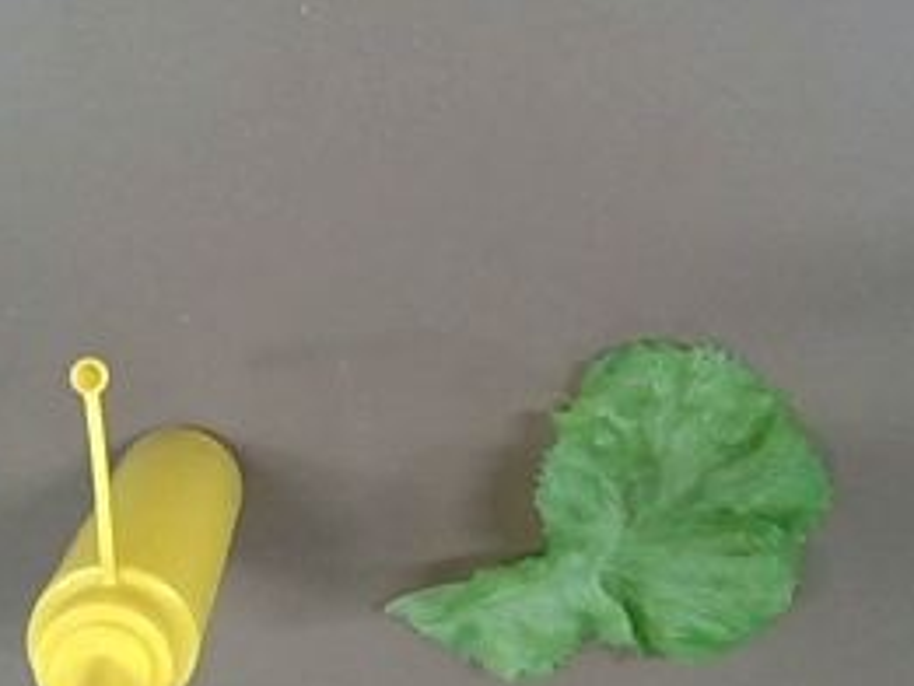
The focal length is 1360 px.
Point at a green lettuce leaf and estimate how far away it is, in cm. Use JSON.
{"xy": [681, 484], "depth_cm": 50.9}
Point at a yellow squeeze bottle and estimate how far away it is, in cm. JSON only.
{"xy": [113, 642], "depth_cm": 36.4}
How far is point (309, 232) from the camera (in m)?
0.498
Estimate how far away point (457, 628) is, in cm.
52.2
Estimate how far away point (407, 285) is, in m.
0.502
